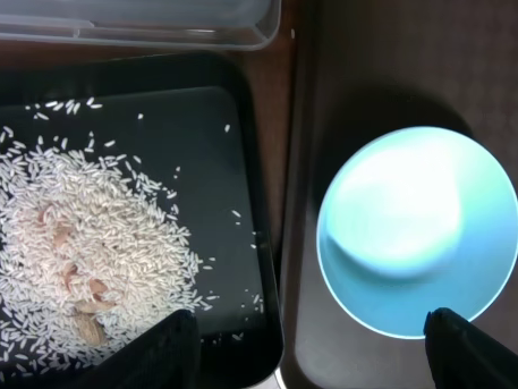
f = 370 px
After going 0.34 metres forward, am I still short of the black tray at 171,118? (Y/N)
N.

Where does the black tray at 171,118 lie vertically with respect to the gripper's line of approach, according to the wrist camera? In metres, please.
Up by 0.016 metres.

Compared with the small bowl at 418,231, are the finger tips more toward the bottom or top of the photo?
Bottom.

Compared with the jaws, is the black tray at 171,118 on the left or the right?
Left.

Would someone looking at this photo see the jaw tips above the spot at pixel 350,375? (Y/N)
Y.

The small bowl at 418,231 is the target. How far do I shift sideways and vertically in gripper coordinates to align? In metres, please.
Right by 0.076 metres, then down by 0.061 metres.

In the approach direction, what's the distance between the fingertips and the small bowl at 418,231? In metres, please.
0.149 metres.

